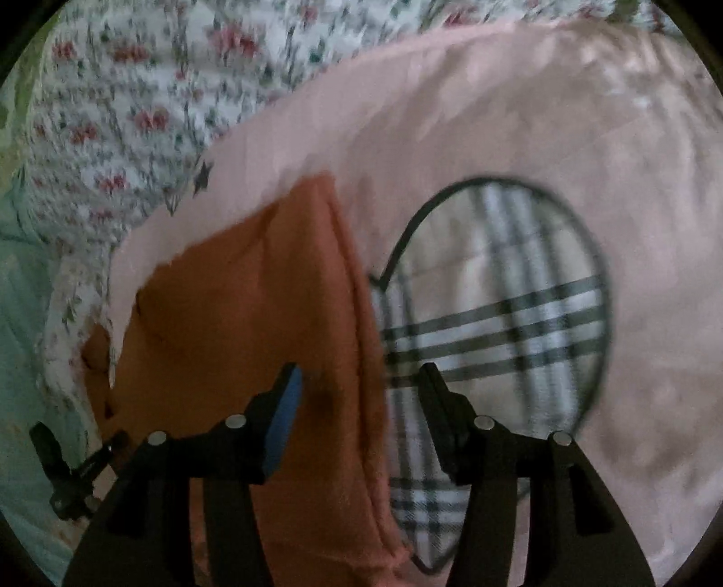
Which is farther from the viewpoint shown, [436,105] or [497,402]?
[436,105]

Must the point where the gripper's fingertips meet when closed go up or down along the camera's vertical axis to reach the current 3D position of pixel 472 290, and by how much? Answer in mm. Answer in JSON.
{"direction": "up", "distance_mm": 40}

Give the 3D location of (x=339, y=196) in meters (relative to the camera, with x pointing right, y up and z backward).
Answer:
(-0.013, 0.065, -0.170)

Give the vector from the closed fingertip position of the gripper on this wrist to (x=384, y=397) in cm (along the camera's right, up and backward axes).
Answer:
(1.1, -1.3, -0.1)

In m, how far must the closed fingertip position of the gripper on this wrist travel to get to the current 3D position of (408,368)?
0.024

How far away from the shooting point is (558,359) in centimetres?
9.1

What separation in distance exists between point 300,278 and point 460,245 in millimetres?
87

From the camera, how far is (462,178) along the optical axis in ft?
0.400

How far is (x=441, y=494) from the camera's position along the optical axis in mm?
102

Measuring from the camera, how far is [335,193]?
0.166 metres

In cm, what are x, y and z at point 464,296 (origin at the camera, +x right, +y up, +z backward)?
(4.8, 0.0, -12.0)

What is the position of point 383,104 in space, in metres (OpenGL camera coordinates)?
(0.018, 0.141, -0.167)

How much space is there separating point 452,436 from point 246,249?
17.0cm

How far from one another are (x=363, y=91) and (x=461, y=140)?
0.105 metres

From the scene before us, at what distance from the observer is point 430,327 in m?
0.129

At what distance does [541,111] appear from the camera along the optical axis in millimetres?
102

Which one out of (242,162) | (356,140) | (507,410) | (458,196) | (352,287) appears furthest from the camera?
(242,162)

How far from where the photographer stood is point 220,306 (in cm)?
17.8

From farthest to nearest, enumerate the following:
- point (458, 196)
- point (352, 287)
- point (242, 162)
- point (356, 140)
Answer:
point (242, 162) > point (356, 140) > point (352, 287) > point (458, 196)

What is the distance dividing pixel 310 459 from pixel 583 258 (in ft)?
0.529

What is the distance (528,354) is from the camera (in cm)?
9.9

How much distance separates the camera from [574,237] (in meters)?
0.091

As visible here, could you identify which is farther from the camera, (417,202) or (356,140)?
(356,140)

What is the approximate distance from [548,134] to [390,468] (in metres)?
0.191

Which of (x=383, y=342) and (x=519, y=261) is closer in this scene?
(x=519, y=261)

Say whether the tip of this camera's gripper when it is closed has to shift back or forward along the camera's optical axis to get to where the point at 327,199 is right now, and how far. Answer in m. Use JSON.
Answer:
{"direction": "forward", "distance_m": 0.031}

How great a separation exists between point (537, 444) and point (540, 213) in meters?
0.094
